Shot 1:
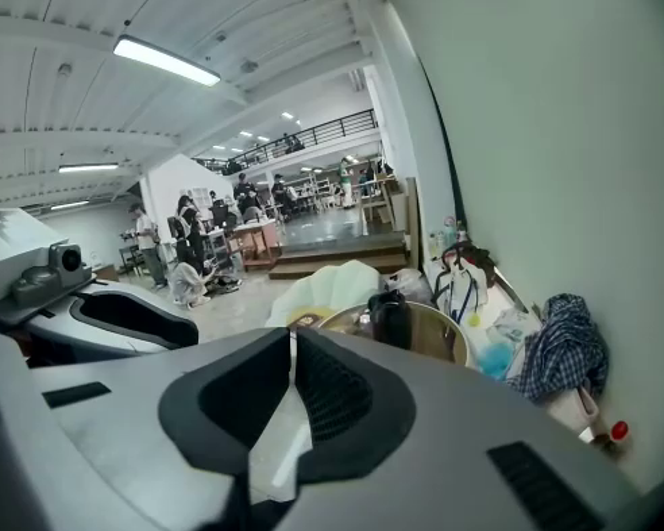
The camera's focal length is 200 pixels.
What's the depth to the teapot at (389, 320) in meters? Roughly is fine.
0.7m.
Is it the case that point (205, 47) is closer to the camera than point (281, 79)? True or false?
True.
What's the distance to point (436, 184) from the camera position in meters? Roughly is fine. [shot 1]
1.4m.
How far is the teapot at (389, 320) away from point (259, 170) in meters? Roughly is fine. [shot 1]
5.9m.
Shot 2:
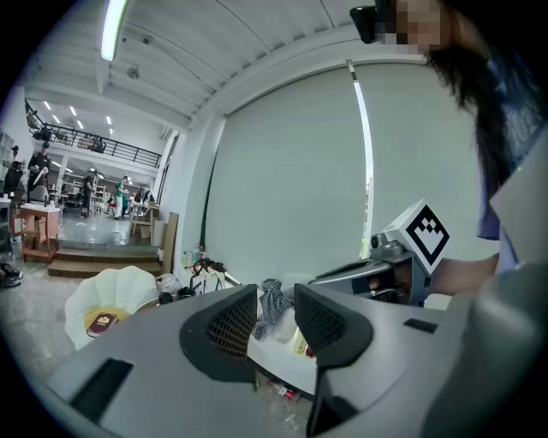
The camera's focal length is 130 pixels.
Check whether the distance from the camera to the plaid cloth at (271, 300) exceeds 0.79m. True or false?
False.
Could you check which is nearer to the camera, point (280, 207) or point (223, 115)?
Point (280, 207).
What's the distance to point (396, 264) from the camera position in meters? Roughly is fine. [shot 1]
2.4m.
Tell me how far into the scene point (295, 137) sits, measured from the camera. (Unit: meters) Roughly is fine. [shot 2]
0.9m.
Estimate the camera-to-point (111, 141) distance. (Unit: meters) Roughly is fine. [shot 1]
1.8m.
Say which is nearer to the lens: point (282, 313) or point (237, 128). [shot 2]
Point (282, 313).
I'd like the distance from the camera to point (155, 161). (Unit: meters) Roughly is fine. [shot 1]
3.3m.
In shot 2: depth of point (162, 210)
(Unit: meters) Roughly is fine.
2.4m.
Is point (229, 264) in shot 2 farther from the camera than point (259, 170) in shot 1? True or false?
False.
